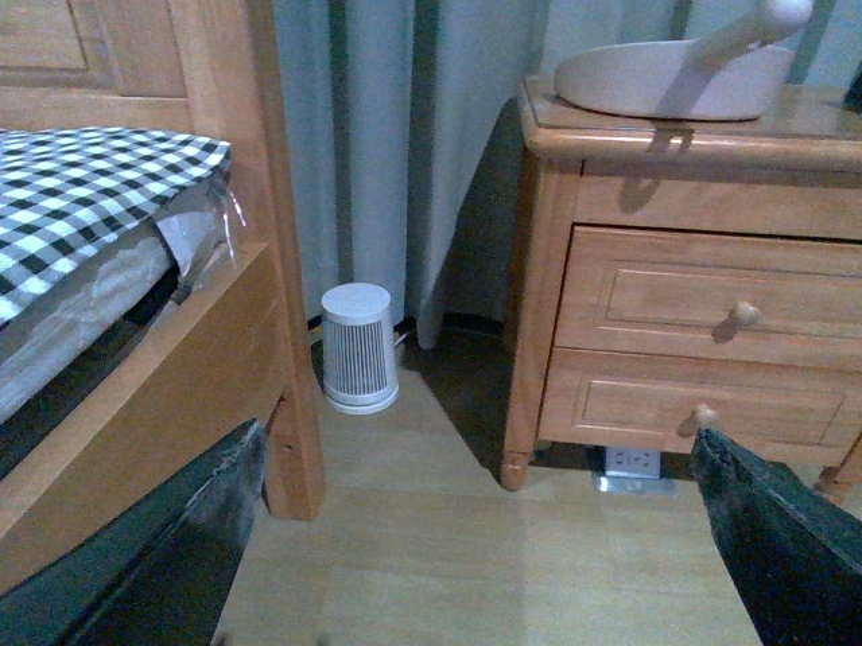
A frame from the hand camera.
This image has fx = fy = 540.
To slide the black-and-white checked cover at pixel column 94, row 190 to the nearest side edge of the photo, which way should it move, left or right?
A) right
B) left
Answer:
B
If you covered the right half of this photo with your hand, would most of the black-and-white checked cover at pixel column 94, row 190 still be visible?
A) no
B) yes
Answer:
B
